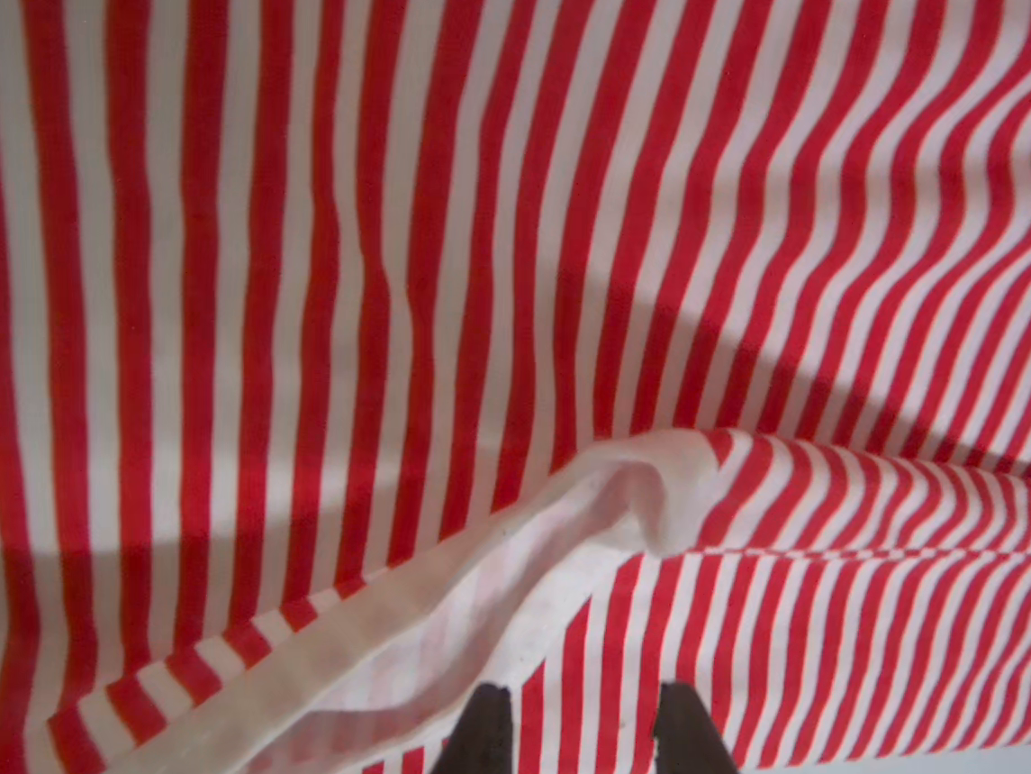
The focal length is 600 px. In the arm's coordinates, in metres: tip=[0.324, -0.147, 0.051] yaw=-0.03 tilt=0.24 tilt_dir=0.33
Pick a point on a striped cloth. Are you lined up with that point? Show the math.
Striped cloth: pixel (321, 179)
Spot straight below the gripper: (540, 560)
Gap right in the picture ≈ -0.034 m
Gap up in the picture ≈ 0.072 m
Picture right, in the arm's axes = (cos(yaw), sin(yaw)) = (cos(-0.03), sin(-0.03)) = (1.000, -0.030)
Picture up, in the arm's axes = (-sin(yaw), cos(yaw)) = (0.030, 1.000)
Move = gap right · picture right + gap up · picture up = -0.034 · (1.000, -0.030) + 0.072 · (0.030, 1.000) = (-0.032, 0.073) m
Target = tip + move = (0.324, -0.147) + (-0.032, 0.073) = (0.292, -0.074) m
Length of the move = √((-0.032)² + 0.073²) = 0.080 m
Lined up (within 0.02 m)? 0.080 ≥ 0.02, so no
